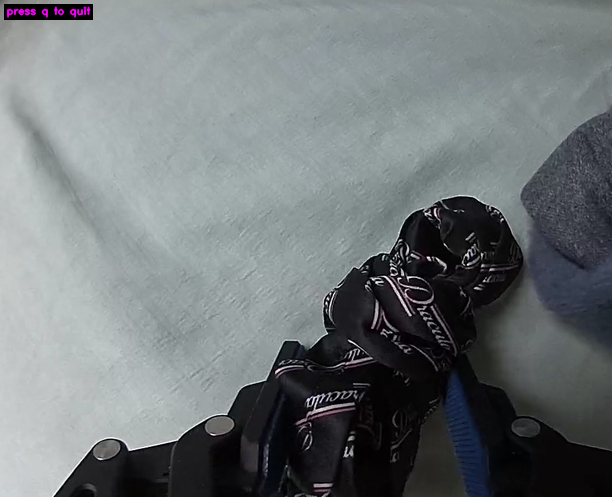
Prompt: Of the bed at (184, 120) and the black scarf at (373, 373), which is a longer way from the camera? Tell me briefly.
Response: The bed, by depth.

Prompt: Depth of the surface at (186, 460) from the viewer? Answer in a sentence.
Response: Its depth is about 2.5 inches.

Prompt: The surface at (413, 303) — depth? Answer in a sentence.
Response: I'd estimate 3.2 inches.

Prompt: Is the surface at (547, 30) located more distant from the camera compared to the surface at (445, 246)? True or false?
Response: True.

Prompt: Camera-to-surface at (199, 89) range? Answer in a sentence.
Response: I'd estimate 5.0 inches.

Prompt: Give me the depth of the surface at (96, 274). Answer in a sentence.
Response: Its depth is about 4.9 inches.

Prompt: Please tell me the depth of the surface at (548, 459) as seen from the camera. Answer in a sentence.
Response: I'd estimate 2.2 inches.

